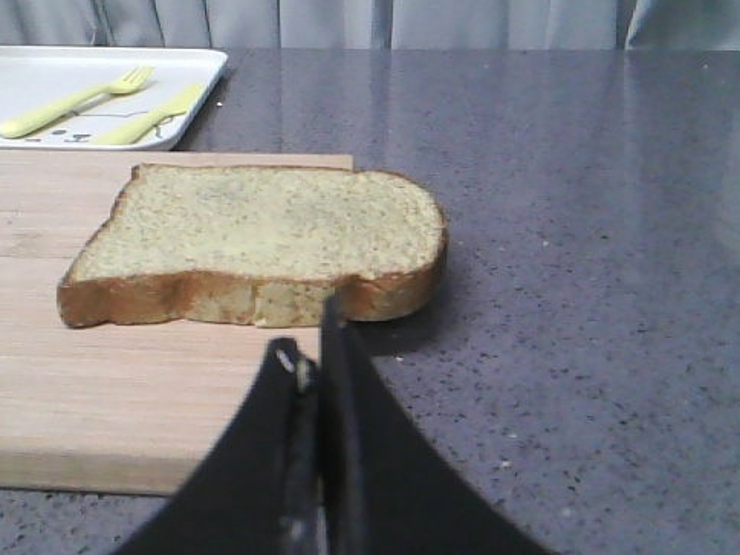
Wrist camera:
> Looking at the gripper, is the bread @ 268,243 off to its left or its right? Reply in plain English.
Horizontally, the bread @ 268,243 is offset from the gripper to the left.
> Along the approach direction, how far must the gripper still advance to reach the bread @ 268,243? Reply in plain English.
Depth-wise, along the approach, the bread @ 268,243 lies in front of the fingers by 16.8 centimetres.
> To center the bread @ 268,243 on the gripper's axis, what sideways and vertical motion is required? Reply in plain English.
In the end effector's frame, pointing the fingers straight at the bread @ 268,243 calls for a shift of 1.7 centimetres to the left and 5.3 centimetres down.
